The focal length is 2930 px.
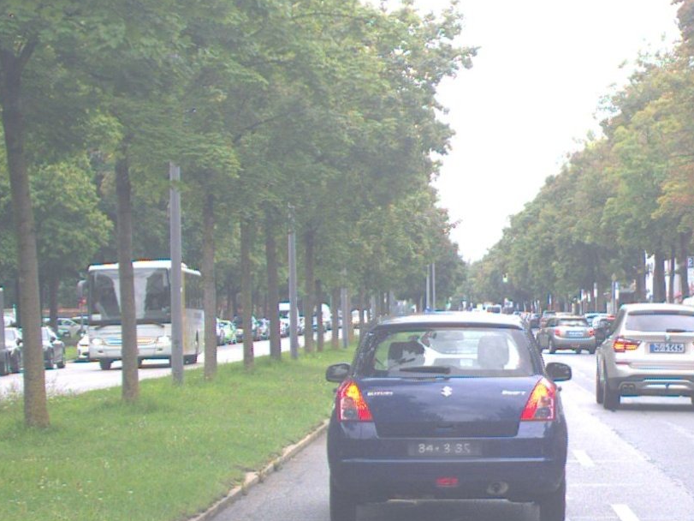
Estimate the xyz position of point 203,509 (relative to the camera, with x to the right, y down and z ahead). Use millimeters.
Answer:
(-981, 1692, 20100)

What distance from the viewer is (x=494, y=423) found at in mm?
19464

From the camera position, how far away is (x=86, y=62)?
29776 mm

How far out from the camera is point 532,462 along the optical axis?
19.4 m

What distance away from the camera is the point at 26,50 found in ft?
96.7

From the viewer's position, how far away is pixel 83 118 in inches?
1181

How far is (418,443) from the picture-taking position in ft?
64.3

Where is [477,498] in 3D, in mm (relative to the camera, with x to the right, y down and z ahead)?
(873, 1574, 19502)

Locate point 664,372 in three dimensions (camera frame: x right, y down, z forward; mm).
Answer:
(4810, 1674, 44256)

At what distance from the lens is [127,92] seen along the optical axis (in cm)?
3140

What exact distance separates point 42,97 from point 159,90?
1.43m

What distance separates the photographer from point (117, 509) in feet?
61.6

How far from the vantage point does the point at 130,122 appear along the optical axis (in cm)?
3419
